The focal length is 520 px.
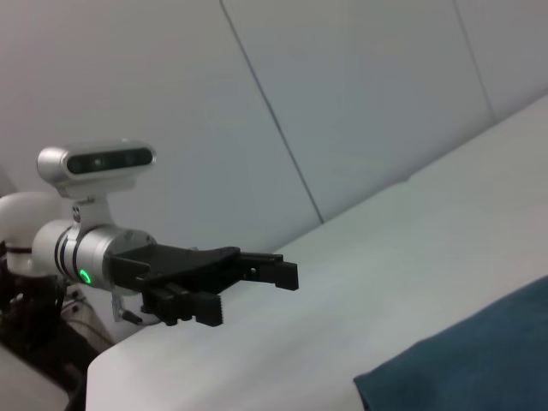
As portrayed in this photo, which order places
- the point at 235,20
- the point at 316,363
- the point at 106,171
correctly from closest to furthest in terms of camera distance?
the point at 106,171
the point at 316,363
the point at 235,20

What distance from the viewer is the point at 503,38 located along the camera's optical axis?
3.101ft

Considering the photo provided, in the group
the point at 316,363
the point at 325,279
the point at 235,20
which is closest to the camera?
the point at 316,363

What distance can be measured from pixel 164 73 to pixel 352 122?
322 mm

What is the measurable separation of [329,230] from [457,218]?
0.23 meters

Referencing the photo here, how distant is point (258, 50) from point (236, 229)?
0.29m

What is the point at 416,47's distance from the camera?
899mm

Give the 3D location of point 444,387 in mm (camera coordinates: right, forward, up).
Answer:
(129, 406, -139)

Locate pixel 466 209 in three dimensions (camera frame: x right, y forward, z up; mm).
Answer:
(248, 692, -2)

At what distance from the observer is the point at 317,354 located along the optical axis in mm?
533

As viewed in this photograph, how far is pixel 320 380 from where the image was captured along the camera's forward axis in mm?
490

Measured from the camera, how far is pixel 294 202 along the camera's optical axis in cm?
89.1

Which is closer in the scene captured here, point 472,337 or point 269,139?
point 472,337

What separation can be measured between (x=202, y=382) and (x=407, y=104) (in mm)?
589

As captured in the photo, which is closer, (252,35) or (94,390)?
(94,390)

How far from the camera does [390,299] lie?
1.866ft

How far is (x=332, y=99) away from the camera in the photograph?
0.87 meters

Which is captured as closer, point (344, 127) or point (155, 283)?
point (155, 283)

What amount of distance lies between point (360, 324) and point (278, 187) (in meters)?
0.37

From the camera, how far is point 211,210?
0.85m

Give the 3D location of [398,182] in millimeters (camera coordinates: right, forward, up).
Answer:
(214, 931, 45)

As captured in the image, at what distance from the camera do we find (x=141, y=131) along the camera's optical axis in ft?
2.60

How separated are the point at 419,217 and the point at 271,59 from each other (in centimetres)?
34.0
